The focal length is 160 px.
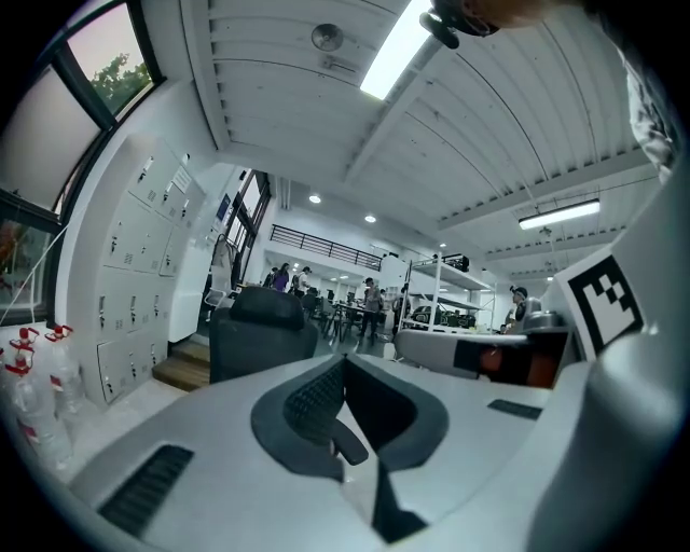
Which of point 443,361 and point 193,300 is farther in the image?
point 193,300

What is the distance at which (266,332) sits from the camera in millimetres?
712

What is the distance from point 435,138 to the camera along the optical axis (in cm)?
126.4

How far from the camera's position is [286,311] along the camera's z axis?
75.1 cm

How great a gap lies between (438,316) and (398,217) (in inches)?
66.12

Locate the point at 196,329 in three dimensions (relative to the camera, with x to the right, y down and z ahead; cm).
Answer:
(-188.5, 67.8, 160.2)

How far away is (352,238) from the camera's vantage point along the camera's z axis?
5340mm

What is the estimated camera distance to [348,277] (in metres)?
5.353

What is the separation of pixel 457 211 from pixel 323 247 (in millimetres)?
3777

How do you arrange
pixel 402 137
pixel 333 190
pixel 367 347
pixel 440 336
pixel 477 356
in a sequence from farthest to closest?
pixel 367 347, pixel 333 190, pixel 402 137, pixel 440 336, pixel 477 356

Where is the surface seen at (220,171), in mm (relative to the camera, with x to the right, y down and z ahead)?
(-1913, -1609, 1896)

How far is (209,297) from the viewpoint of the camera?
1863 mm

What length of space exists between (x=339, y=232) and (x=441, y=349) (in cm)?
534.7

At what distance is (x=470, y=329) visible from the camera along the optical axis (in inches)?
89.26

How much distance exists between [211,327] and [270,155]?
2.311 m

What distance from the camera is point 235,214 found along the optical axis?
338.7cm

